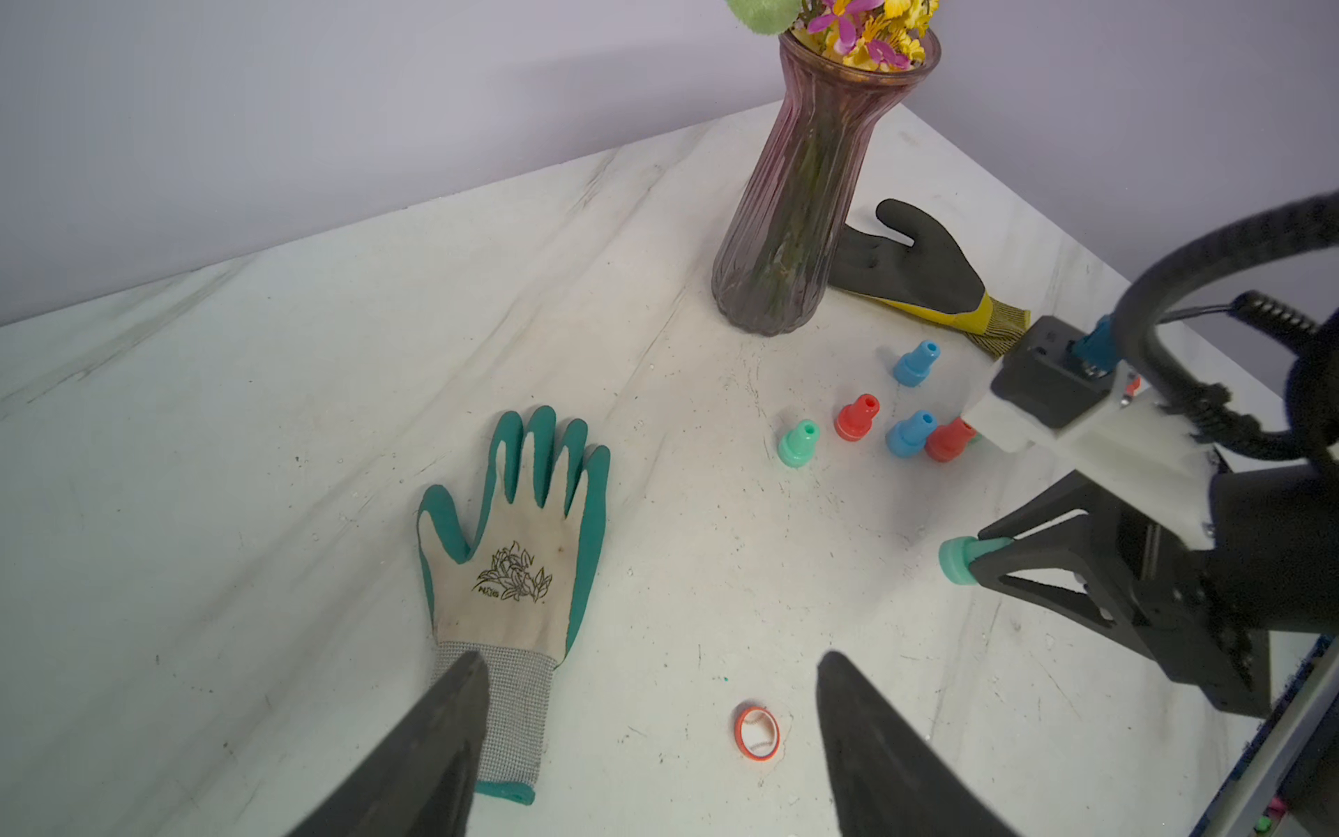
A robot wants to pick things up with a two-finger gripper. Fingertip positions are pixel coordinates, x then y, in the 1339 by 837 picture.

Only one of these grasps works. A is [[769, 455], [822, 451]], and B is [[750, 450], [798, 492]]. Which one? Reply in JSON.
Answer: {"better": "A", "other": "misses"}

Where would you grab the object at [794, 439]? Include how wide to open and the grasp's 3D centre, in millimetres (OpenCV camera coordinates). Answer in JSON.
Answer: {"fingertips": [[771, 432], [819, 470]], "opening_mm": 47, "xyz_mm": [108, 29, 373]}

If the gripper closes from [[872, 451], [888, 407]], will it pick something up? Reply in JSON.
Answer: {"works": false, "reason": "slips"}

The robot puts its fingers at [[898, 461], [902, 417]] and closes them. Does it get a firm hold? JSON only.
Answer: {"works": true}

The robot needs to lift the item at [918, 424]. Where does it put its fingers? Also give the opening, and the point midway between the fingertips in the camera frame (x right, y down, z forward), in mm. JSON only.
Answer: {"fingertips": [[882, 439], [929, 444]], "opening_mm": 40, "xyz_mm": [203, 22, 387]}

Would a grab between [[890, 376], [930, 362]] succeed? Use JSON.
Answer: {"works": true}

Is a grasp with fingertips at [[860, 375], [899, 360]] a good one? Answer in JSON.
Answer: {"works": false, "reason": "finger_hits_object"}

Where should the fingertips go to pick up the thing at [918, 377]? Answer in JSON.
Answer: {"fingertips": [[889, 353], [933, 388]]}

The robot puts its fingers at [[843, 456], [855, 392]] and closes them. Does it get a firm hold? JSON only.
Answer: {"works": true}

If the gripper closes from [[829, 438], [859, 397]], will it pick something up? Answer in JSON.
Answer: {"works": true}

